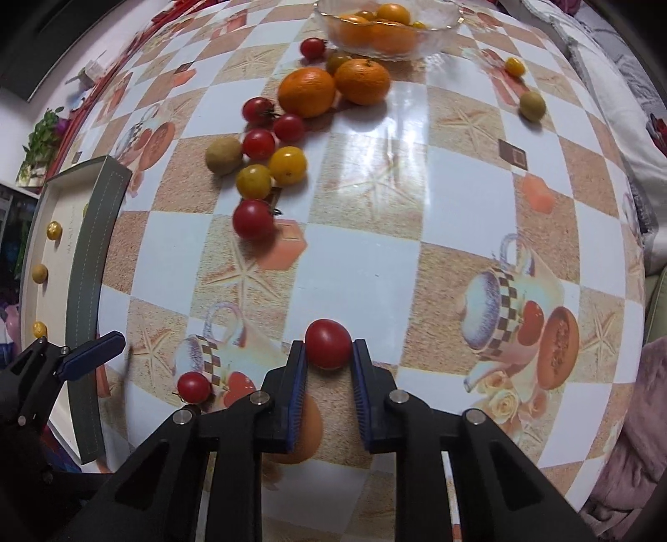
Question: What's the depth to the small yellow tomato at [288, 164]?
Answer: Approx. 127 mm.

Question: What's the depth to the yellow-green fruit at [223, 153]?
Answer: Approx. 131 mm.

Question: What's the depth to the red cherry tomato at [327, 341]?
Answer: Approx. 108 mm.

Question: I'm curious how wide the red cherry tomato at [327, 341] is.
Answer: Approx. 21 mm.

